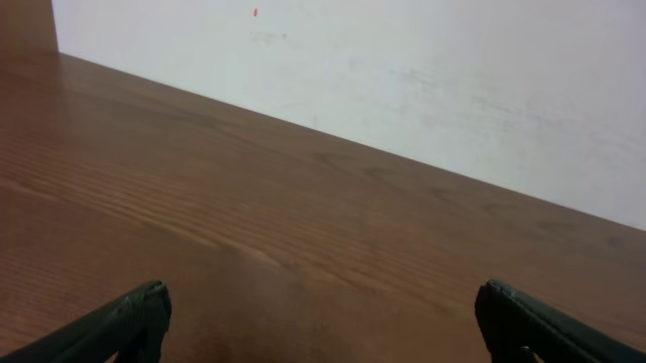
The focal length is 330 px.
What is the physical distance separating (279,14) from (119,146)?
0.321m

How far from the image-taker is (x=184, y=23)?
22.16 inches

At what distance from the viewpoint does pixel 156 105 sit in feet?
1.755

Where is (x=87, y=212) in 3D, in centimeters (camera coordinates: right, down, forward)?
(-22.9, 2.8, 31.1)

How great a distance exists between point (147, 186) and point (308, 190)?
0.193 metres

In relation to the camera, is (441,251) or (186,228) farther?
(441,251)

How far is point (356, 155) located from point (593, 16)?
40.9 cm

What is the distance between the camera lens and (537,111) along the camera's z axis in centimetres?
55.5

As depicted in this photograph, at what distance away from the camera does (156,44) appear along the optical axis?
0.585m

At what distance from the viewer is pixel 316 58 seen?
56.2 centimetres

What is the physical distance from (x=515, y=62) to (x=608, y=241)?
0.354 m

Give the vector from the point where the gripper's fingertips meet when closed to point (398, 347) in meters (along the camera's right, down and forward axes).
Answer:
(0.063, 0.107, 0.184)

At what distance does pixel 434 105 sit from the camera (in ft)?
1.877

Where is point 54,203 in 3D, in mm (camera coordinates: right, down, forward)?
(-260, 20, 310)

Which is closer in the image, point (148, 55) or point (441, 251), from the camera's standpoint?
point (441, 251)

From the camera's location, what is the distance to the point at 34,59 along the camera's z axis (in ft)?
1.832

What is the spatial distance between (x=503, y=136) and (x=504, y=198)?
0.366 ft

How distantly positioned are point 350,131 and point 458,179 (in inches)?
8.64

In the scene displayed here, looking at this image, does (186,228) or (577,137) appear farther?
(577,137)

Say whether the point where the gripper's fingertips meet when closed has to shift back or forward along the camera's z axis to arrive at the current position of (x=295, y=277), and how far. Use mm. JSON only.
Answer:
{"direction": "forward", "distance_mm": 217}

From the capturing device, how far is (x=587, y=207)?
0.624 m

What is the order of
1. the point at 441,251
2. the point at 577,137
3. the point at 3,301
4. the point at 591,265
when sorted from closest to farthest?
the point at 3,301 < the point at 441,251 < the point at 591,265 < the point at 577,137

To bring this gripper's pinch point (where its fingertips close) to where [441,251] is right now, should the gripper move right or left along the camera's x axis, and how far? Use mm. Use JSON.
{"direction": "right", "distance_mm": 147}

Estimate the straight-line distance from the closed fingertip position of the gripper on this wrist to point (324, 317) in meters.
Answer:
0.206

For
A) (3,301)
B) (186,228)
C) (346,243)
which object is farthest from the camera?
(346,243)

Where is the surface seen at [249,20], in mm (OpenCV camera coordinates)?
(-128, -273, 548)

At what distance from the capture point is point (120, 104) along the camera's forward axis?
1.662 feet
